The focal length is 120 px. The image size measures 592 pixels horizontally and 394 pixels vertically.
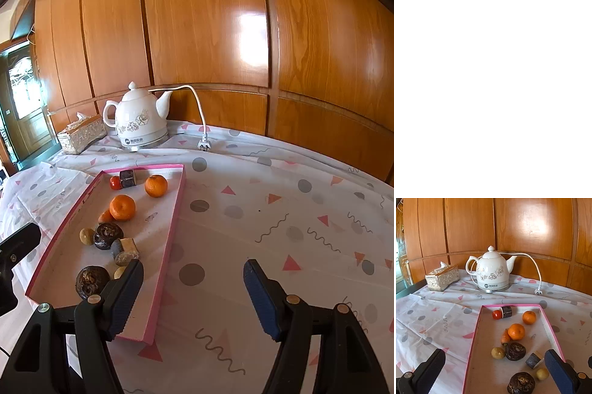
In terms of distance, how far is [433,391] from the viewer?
6.32 inches

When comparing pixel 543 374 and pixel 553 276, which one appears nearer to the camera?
pixel 543 374

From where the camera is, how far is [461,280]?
684mm

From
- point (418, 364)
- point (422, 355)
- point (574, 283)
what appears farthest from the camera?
point (574, 283)

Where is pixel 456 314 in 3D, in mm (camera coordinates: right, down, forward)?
(-131, 61, 395)

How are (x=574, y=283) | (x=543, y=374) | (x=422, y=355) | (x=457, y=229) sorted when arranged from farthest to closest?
(x=457, y=229) → (x=574, y=283) → (x=422, y=355) → (x=543, y=374)

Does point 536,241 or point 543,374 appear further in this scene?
point 536,241

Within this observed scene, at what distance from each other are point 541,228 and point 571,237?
0.144 meters

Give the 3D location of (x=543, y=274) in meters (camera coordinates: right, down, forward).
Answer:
(0.244, -0.113, 0.551)

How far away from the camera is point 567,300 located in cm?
40.1

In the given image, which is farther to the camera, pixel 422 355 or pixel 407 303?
pixel 407 303

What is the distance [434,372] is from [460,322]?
0.958 feet

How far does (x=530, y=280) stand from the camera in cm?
56.6

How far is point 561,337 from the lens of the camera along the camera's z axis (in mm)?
275

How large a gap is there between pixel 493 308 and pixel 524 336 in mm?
139

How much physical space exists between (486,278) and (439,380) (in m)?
0.414

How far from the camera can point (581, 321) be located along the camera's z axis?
334mm

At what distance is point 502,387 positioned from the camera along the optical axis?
171mm

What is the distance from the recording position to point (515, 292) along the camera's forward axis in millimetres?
468

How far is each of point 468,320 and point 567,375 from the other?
336mm

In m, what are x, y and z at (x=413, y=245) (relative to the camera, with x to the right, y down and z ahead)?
(-0.814, -0.552, 0.939)

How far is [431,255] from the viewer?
0.870 m

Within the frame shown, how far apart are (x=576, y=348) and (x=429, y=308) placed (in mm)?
542
